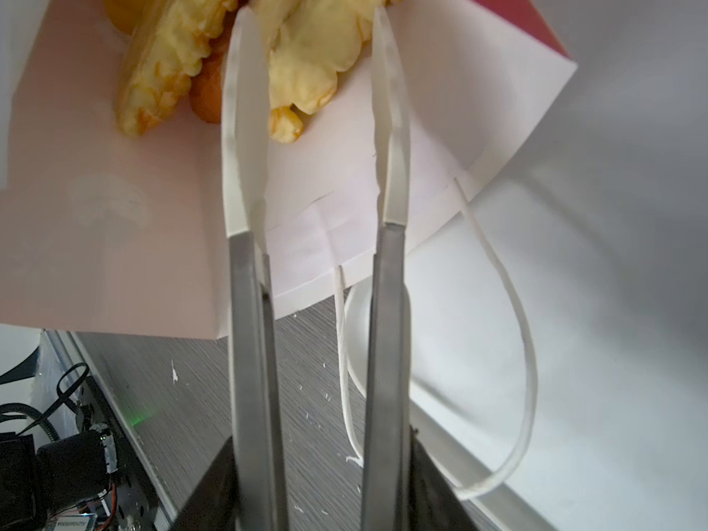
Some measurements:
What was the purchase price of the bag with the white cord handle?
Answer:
The price of the bag cannot be determined from the photo.
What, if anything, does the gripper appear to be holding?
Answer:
Nothing appears to be held
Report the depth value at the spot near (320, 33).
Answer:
6 in
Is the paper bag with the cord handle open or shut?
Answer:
Open
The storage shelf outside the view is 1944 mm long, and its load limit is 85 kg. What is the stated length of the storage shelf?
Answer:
1944 mm
